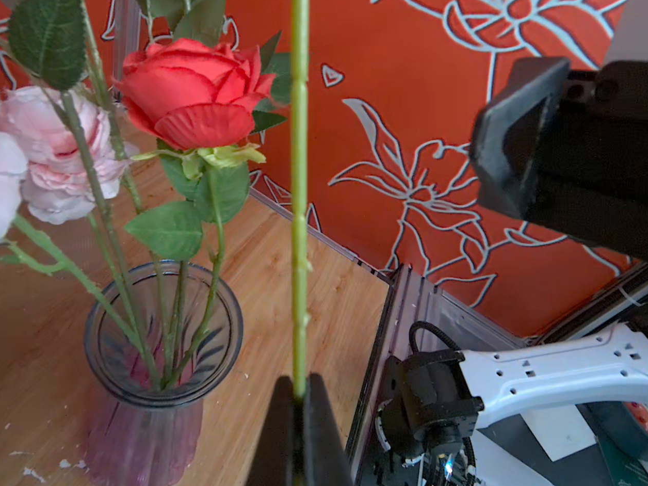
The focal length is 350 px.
Input: Left or right: which direction should I push the red rose at <193, 89> to close its gap with the photo's centre line?
[a] right [b] left
Output: [a]
Input: Turn the image a quarter turn counterclockwise. Which of the vase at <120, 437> or the red rose at <193, 89> would then be further left?
[a] the vase [b] the red rose
Output: [b]
Input: Moving the vase away from the photo's centre by pushing: which side is the pusher on, left or right?
[a] right [b] left
Output: [a]
